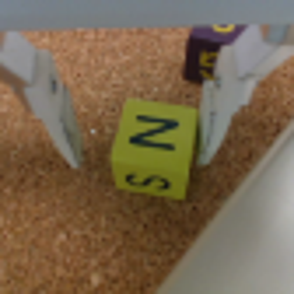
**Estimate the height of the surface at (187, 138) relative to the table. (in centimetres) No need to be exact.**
3 cm

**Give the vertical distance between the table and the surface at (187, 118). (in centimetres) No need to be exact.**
3 cm

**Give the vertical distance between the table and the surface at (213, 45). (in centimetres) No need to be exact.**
3 cm

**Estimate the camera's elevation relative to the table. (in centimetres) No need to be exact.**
17 cm

